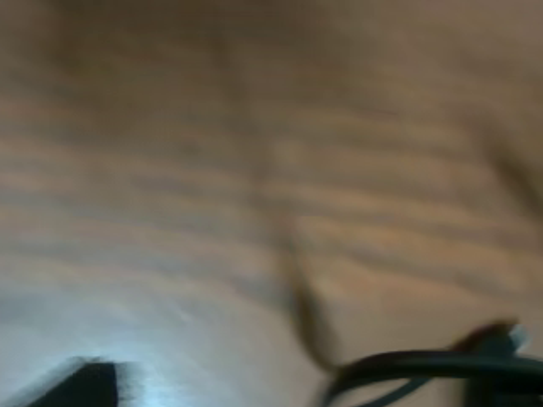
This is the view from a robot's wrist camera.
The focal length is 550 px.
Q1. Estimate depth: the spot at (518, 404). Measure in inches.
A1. 3.0

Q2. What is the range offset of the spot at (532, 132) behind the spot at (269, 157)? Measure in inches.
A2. 1.2

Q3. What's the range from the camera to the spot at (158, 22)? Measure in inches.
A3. 6.9

